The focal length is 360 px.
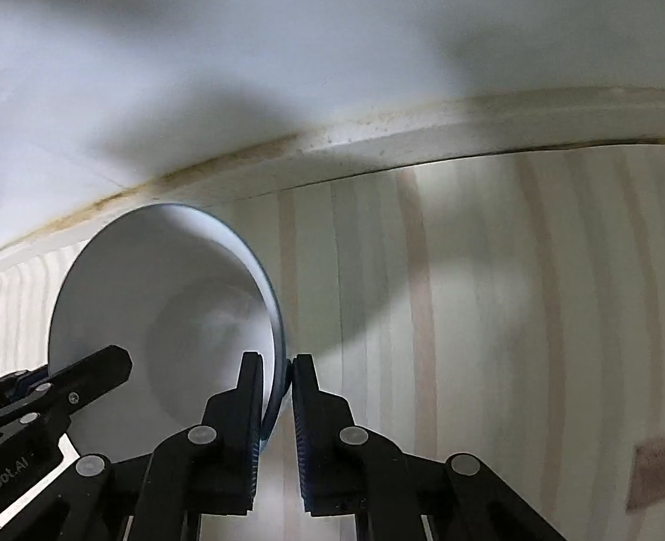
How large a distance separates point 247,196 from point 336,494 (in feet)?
0.77

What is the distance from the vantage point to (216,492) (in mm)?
61

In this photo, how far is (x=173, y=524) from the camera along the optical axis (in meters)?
0.05

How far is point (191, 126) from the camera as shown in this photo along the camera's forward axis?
211 millimetres

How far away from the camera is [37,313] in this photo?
1.106 feet

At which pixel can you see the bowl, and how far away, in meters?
[159, 318], 0.168 meters

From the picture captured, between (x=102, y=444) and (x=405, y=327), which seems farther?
(x=405, y=327)

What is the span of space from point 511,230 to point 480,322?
0.197 ft

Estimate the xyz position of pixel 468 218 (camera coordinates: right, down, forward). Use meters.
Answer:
(0.087, -0.032, 0.217)

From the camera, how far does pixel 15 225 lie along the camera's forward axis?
0.988 feet

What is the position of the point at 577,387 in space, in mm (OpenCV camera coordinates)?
(155, 71, 179)

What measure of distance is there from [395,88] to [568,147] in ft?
0.43

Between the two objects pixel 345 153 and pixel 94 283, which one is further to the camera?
pixel 345 153

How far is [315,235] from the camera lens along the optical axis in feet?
0.81

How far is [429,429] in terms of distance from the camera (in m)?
0.20

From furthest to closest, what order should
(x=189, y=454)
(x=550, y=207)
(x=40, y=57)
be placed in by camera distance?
(x=550, y=207)
(x=40, y=57)
(x=189, y=454)

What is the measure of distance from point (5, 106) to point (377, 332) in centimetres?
28.1

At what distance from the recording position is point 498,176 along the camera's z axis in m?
0.21
